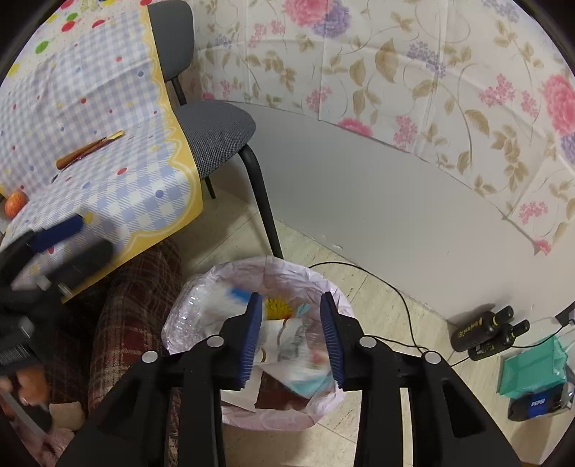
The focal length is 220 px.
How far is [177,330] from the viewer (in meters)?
0.278

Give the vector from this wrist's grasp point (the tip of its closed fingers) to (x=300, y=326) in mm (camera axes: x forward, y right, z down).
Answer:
(192, 14, 88)

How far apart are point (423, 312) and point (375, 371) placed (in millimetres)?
666

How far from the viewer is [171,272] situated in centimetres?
52.8

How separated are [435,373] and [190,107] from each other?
0.518 meters

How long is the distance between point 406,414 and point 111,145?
37.18 inches

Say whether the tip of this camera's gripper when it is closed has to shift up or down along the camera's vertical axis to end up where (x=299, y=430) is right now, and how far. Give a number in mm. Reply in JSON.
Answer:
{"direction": "down", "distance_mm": 207}

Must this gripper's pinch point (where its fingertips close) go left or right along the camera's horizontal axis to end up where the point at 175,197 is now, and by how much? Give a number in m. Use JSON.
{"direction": "left", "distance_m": 0.132}

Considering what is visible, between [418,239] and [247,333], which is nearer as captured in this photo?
[247,333]

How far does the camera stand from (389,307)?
596mm

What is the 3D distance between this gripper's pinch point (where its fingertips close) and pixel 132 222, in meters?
0.204

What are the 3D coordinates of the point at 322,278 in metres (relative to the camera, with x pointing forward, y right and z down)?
(0.337, 0.049, 0.053)

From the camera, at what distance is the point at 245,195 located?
829 mm

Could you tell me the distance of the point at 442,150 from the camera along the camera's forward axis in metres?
0.300

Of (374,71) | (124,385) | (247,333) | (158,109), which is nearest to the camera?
(124,385)

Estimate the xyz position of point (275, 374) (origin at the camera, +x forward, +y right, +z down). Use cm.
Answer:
(29.0, -2.2, 19.3)

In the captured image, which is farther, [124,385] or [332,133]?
[332,133]

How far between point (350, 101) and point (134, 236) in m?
0.424

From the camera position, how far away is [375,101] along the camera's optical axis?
1.054 ft

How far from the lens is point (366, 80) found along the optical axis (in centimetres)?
30.1

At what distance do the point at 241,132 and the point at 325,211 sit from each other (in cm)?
38.6

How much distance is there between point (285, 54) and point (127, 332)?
0.595 m

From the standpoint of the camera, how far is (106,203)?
187mm

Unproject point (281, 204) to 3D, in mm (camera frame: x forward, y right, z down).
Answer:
(724, -28, -132)

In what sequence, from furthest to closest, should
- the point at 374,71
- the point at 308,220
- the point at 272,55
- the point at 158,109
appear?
1. the point at 308,220
2. the point at 158,109
3. the point at 272,55
4. the point at 374,71

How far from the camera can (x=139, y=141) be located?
0.276 m

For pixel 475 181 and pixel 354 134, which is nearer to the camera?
pixel 475 181
